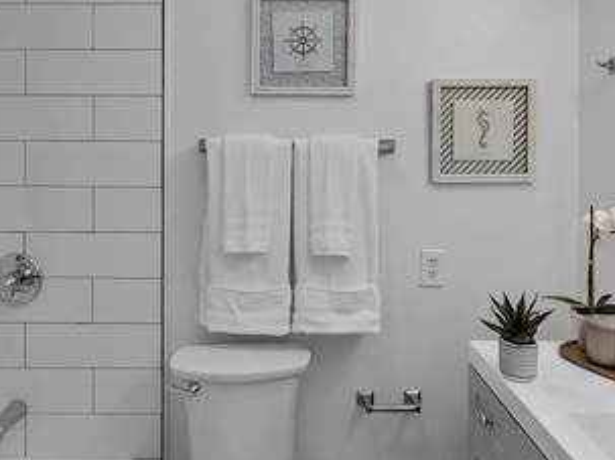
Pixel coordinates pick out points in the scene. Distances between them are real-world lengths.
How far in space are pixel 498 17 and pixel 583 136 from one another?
0.46 meters

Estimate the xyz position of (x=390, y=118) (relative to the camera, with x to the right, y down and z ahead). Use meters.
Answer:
(0.26, -0.36, 1.75)

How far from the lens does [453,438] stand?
194 cm

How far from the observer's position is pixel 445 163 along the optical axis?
1.77 meters

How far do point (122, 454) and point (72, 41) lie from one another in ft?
4.30

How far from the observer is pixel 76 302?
179cm

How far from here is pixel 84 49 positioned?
1.66 meters

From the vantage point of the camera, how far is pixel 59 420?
1.86 metres

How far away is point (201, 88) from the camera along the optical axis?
5.63ft

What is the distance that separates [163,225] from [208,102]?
415 millimetres

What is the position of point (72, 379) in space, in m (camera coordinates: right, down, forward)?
(-0.74, 0.45, 1.83)

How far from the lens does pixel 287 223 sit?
1.72 meters

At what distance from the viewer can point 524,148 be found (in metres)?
1.78

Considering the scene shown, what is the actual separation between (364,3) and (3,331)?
1.54m

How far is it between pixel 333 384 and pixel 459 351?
0.42 m

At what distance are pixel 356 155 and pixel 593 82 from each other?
758 millimetres

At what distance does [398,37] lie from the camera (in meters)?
1.71

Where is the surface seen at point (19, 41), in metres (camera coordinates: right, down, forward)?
(-0.90, -0.59, 1.65)
